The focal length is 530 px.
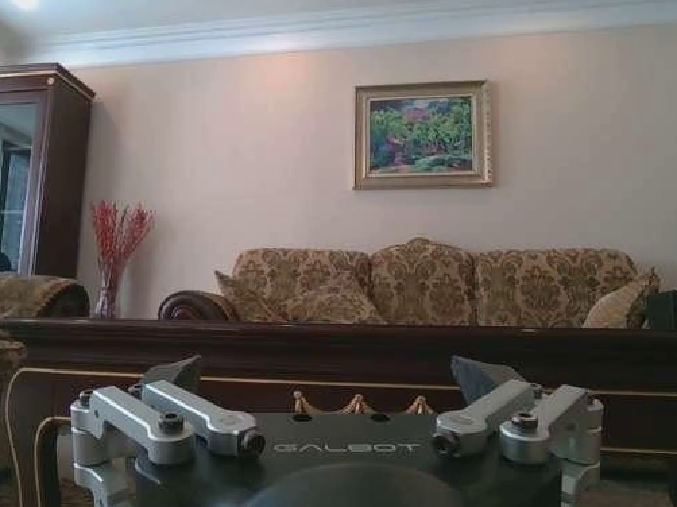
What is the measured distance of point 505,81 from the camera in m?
3.152

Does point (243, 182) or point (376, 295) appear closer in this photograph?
point (376, 295)

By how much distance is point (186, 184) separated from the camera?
328.6 cm

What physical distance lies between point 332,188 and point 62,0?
6.777 feet

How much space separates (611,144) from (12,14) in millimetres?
3789

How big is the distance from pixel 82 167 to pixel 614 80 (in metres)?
3.281

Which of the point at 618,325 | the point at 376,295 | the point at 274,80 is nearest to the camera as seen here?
the point at 618,325

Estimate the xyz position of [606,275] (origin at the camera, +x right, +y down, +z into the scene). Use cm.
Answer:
(127.1, 10.5, 259.5)

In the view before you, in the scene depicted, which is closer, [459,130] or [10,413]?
[10,413]

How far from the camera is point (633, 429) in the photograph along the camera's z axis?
2.928ft

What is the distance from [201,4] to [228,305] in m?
2.057

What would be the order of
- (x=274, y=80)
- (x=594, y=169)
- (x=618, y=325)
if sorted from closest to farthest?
(x=618, y=325) < (x=594, y=169) < (x=274, y=80)

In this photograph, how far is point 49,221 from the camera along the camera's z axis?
118.59 inches

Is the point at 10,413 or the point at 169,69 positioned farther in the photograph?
the point at 169,69

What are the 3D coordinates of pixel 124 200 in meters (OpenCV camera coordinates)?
(-1.385, -0.346, 3.319)

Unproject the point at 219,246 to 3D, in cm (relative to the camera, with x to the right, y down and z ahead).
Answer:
(-73.5, -4.6, 319.7)

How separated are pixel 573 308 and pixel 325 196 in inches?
57.56

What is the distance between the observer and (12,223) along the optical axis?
3.015 meters

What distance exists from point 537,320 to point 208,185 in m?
2.033

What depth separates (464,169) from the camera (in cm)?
309.0

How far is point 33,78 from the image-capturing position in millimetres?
3036

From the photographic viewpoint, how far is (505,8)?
3.199 m

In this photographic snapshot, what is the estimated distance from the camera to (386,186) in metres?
3.130
